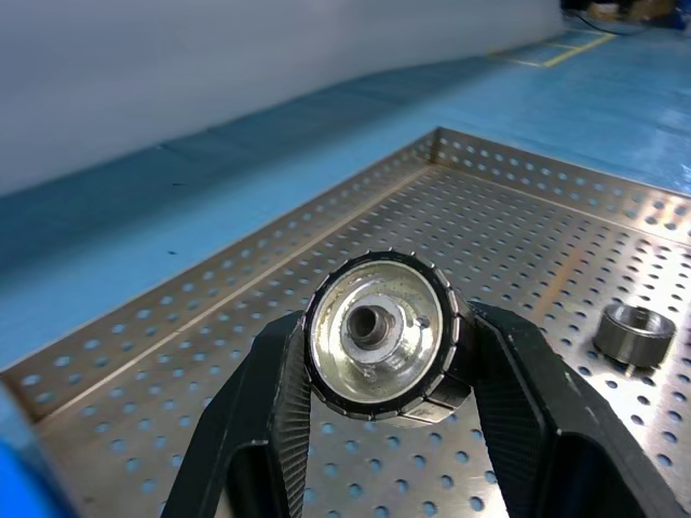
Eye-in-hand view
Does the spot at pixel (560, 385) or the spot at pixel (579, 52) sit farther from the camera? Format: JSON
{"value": "spot at pixel (579, 52)"}

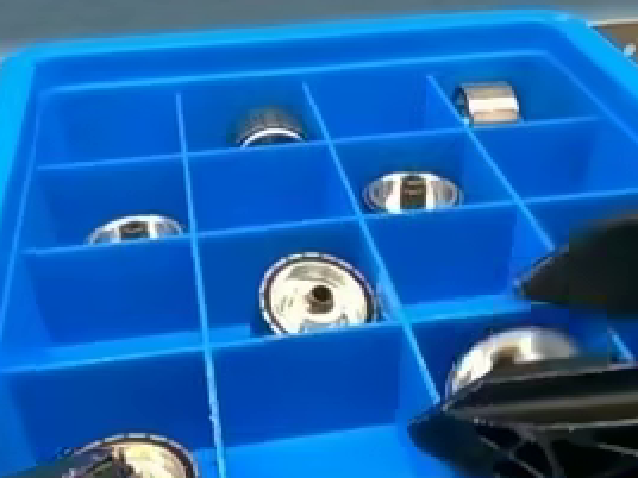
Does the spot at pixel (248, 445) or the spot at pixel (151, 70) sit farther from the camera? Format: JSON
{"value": "spot at pixel (151, 70)"}

